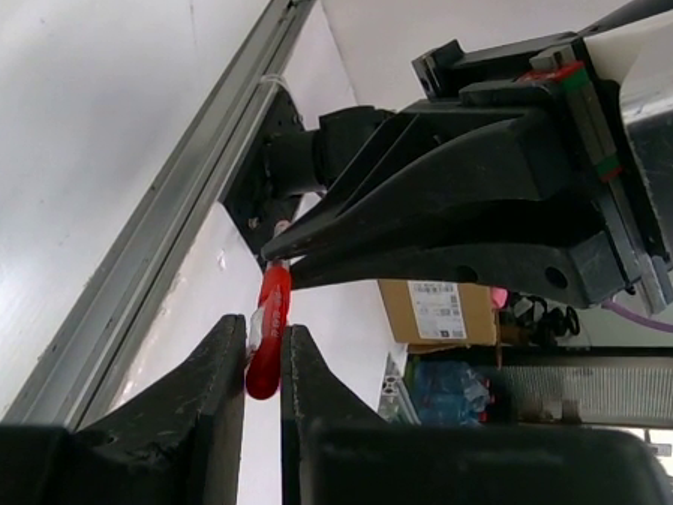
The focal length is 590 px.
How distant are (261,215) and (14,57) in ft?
0.949

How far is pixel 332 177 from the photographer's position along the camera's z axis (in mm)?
571

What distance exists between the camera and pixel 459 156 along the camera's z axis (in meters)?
0.167

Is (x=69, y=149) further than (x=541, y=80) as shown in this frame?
Yes

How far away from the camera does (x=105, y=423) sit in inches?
3.08

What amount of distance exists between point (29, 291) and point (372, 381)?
2.079 ft

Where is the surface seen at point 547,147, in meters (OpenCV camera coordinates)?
(0.052, -0.026, 0.150)

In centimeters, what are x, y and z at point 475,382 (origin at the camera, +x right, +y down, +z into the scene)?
(94.0, 88.7, 406.4)

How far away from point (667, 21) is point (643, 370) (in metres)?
4.268

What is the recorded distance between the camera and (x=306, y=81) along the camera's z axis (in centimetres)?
72.4

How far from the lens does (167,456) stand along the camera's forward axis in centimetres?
6.0

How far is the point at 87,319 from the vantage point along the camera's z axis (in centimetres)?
38.2

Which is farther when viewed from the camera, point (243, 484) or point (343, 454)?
point (243, 484)

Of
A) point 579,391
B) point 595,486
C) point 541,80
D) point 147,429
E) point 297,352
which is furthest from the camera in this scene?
point 579,391

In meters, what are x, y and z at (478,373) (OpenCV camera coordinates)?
(0.987, 0.849, 4.184)

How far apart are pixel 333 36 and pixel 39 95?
0.537 m

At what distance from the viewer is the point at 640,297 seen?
172 millimetres

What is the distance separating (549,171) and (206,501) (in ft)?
0.376

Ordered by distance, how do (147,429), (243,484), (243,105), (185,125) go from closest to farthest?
(147,429) → (185,125) → (243,484) → (243,105)

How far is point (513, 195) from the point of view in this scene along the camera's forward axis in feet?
0.525

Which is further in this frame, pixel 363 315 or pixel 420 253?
pixel 363 315

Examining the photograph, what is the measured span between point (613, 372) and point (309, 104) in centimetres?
382.5

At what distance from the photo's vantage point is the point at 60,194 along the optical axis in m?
0.366
